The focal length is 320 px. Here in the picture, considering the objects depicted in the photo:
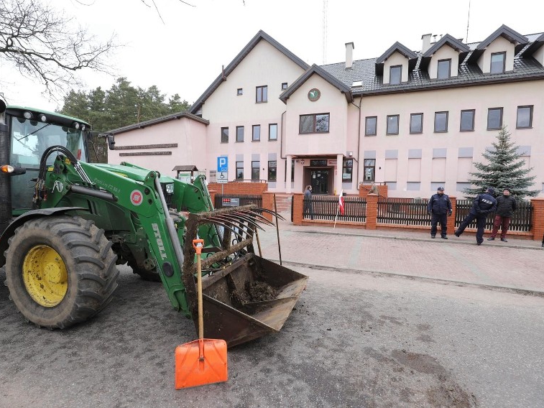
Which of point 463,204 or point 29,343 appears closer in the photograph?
point 29,343

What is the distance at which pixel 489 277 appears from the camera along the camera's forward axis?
6.45m

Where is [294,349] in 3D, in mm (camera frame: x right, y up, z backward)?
(236, -1493, -3262)

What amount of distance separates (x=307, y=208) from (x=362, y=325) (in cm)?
1011

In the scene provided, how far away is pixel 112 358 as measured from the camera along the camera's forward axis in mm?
3005

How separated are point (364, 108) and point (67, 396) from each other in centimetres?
2262

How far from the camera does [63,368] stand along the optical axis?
282 centimetres

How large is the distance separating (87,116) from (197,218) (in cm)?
4559

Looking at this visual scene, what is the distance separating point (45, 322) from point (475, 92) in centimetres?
2365

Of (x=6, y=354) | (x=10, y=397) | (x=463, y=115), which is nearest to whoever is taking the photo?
(x=10, y=397)

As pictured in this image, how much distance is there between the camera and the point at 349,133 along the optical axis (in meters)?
22.4

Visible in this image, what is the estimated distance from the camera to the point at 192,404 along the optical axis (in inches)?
95.2

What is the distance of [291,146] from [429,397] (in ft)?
67.2

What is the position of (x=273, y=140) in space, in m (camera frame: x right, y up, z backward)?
(0.11, 4.96, -24.70)

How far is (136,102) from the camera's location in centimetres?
4317

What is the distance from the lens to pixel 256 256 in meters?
4.44

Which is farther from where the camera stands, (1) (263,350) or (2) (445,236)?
(2) (445,236)

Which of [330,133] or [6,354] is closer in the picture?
[6,354]

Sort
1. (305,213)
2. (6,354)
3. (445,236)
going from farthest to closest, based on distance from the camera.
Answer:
(305,213) > (445,236) > (6,354)

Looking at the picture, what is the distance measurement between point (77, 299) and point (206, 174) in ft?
79.8

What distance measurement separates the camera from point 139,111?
134 feet

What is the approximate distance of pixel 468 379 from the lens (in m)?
2.85

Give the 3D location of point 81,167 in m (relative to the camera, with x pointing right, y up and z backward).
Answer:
(-2.34, 0.45, -3.87)
